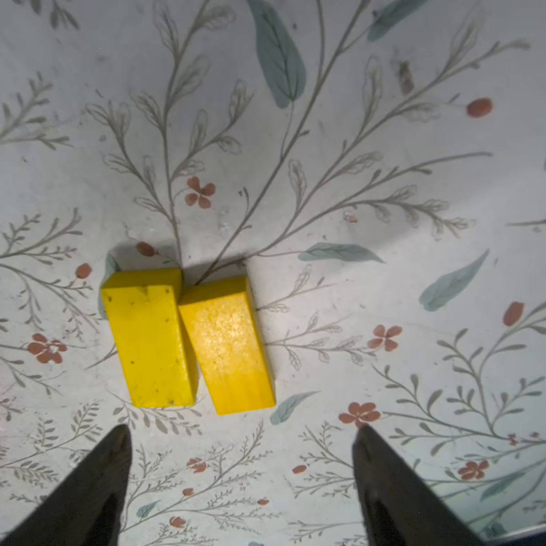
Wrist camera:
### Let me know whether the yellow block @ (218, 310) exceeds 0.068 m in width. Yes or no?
No.

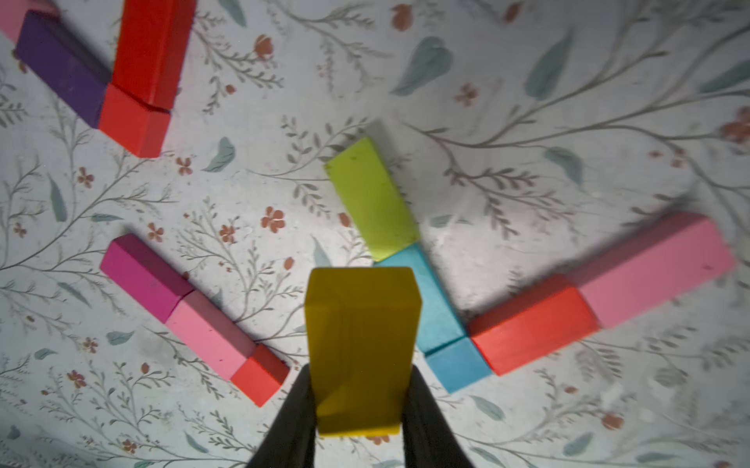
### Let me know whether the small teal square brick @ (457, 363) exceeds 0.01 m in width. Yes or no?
Yes.

